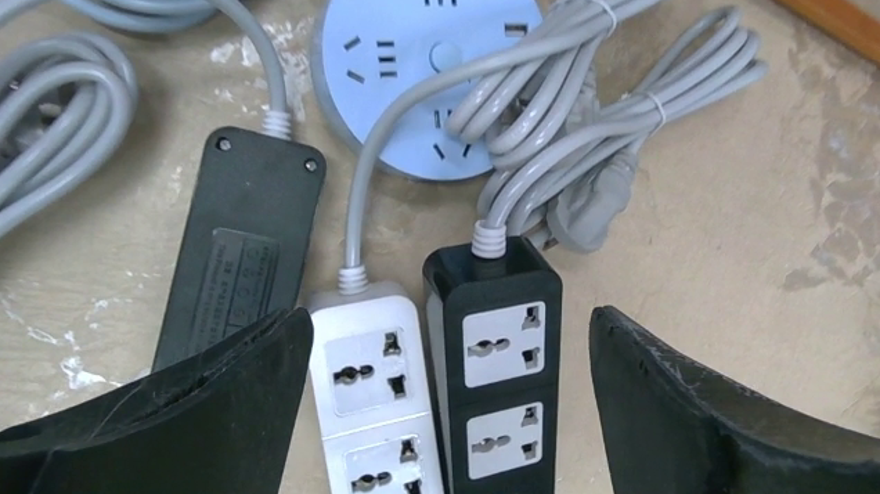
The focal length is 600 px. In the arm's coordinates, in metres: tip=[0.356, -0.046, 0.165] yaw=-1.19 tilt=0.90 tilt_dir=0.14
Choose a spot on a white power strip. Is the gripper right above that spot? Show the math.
White power strip: at (370, 386)
Going straight down, the gripper lands at: (381, 283)
Gap right in the picture ~ -0.006 m
Gap up in the picture ~ -0.044 m
Picture right, in the arm's axes = (cos(yaw), sin(yaw)) = (cos(-1.19), sin(-1.19)) = (0.372, -0.928)
Picture up, in the arm's axes = (-sin(yaw), cos(yaw)) = (0.928, 0.372)
Move = gap right * picture right + gap up * picture up = -0.006 * (0.372, -0.928) + (-0.044) * (0.928, 0.372) = (-0.043, -0.011) m
New position = tip + move = (0.356, -0.046) + (-0.043, -0.011) = (0.313, -0.057) m
Distance to move = sqrt((-0.043)**2 + (-0.011)**2) = 0.044 m
Lined up (within 0.02 m)? 0.044 >= 0.02, so no
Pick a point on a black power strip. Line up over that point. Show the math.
Black power strip: at (260, 173)
Going straight down, the gripper lands at: (381, 283)
Gap right in the picture ~ -0.051 m
Gap up in the picture ~ 0.046 m
Picture right, in the arm's axes = (cos(yaw), sin(yaw)) = (cos(-1.19), sin(-1.19)) = (0.372, -0.928)
Picture up, in the arm's axes = (-sin(yaw), cos(yaw)) = (0.928, 0.372)
Move = gap right * picture right + gap up * picture up = -0.051 * (0.372, -0.928) + 0.046 * (0.928, 0.372) = (0.024, 0.064) m
New position = tip + move = (0.356, -0.046) + (0.024, 0.064) = (0.380, 0.018) m
Distance to move = sqrt(0.024**2 + 0.064**2) = 0.068 m
Already lined up (within 0.02 m)? 0.068 >= 0.02, so no
